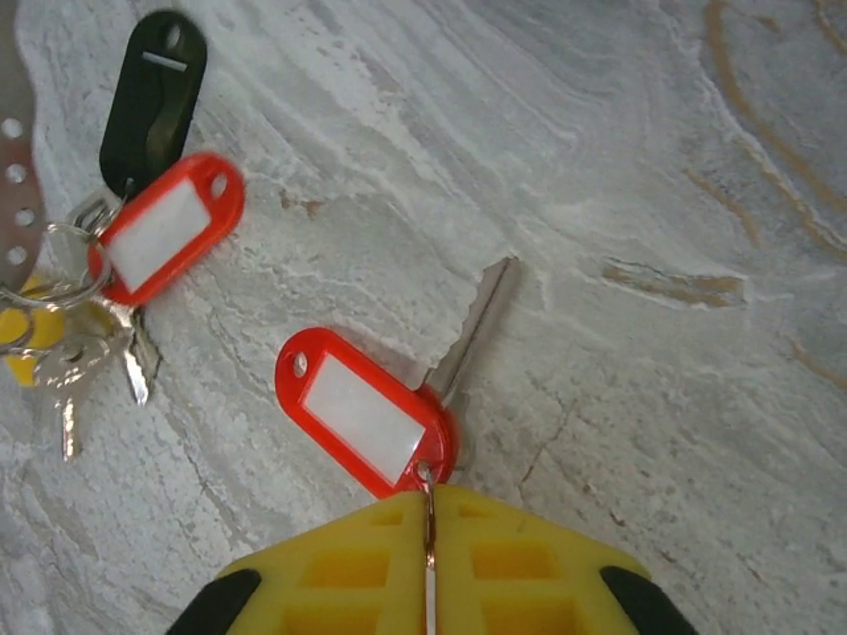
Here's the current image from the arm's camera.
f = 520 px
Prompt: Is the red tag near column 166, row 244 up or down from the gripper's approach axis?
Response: up

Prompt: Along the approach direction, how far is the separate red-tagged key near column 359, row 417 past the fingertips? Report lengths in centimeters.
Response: roughly 2.2 centimeters

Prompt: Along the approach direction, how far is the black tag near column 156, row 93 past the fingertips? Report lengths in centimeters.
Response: roughly 7.3 centimeters

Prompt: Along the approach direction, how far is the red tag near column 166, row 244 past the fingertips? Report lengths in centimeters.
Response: roughly 5.6 centimeters

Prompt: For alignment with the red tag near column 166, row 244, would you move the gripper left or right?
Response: left

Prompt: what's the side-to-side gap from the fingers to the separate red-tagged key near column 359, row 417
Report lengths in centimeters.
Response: 1.5 centimeters left

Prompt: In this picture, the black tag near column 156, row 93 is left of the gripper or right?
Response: left

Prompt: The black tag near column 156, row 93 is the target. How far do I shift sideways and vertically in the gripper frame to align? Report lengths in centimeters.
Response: 6.9 centimeters left and 6.8 centimeters up

